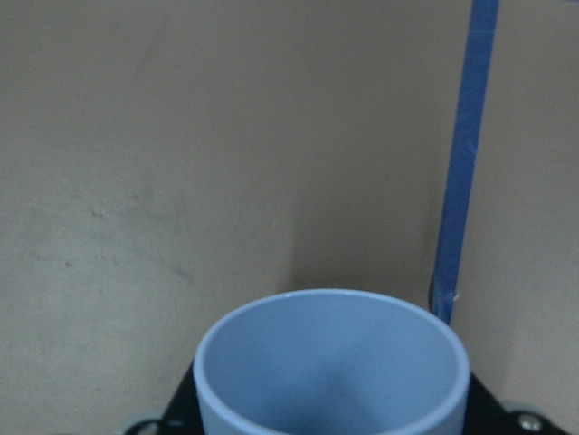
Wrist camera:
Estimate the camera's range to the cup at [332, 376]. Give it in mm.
It's 158 mm away.

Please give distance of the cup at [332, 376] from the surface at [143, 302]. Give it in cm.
Roughly 8.4 cm.

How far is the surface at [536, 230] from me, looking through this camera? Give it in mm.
The camera is 165 mm from the surface at [536, 230].

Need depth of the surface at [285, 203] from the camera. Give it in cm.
Depth: 16.9 cm.

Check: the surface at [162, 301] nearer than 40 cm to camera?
Yes

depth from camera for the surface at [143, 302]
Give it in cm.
About 17.8 cm.

